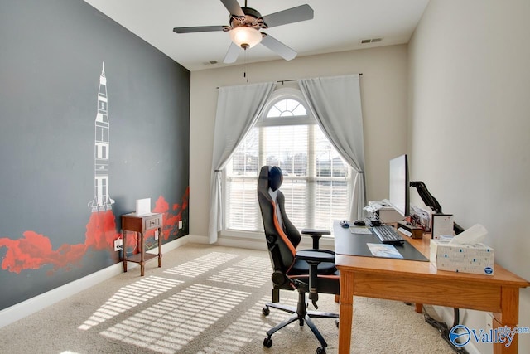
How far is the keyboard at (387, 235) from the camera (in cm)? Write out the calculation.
Edge pixels: (371, 227), (404, 241)
Physical span ≈ 27.0 cm
Span in pixels = √((404 - 371)² + (241 - 227)²) = 36 px
Focal length ≈ 260 px
Distance = focal length × physical span / span in pixels = 260 × 27.0 / 36 = 195.0 cm
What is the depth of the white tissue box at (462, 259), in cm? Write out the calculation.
Edge pixels: (429, 254), (494, 260)
Physical span ≈ 31.4 cm
Span in pixels = √((494 - 429)² + (260 - 254)²) = 65 px
Distance = focal length × physical span / span in pixels = 260 × 31.4 / 65 = 125.6 cm
